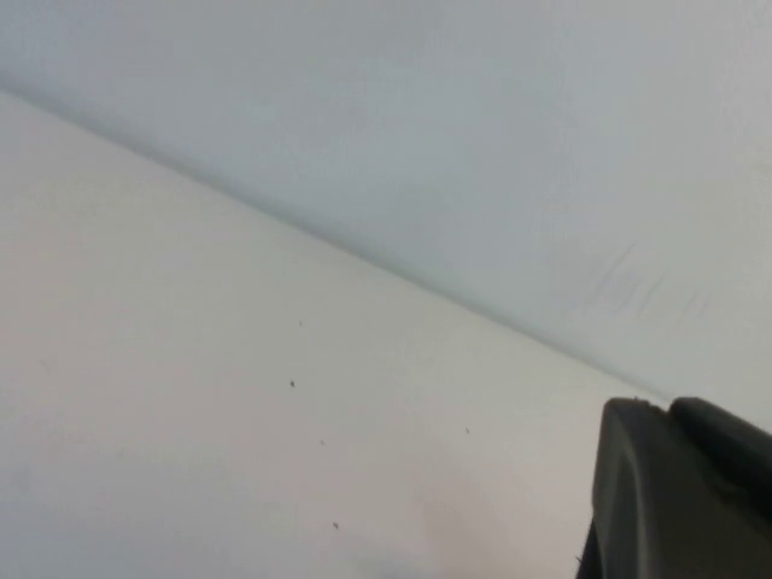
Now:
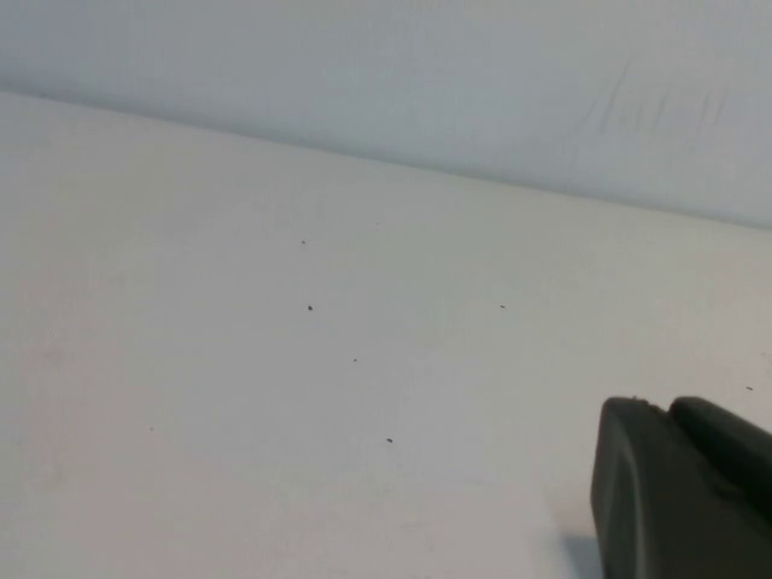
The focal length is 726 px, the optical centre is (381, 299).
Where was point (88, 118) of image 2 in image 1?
[145, 146]
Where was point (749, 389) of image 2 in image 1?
hidden
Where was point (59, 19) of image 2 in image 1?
[149, 54]
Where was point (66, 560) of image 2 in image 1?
[30, 540]
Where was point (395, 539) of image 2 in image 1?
out of view
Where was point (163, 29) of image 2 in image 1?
[239, 90]
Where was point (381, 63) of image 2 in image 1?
[424, 174]
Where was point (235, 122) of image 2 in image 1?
[277, 187]
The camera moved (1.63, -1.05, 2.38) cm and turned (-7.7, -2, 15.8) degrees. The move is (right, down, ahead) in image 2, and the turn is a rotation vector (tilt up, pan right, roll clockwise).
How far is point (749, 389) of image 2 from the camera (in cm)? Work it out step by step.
In image 1: hidden, so can't triangulate
Estimated depth ~ 42.5 cm
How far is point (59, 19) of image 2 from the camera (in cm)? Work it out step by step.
In image 1: (149, 54)
Lens distortion: small
Corrected for the turn = (149, 54) rotated by (7.7, 2, -15.8) degrees = (92, 18)
Disparity in x = 92 - 59 = 33 px
Pixels from centre = 92 - 381 = -289 px
Depth = (focal length * move right - pixels from centre * move ahead) / disparity = (726 * 1.63 - (-289) * 2.38) / 33 = (1183.38 - (-687.82)) / 33 = 1871.2 / 33 = 56.7 cm
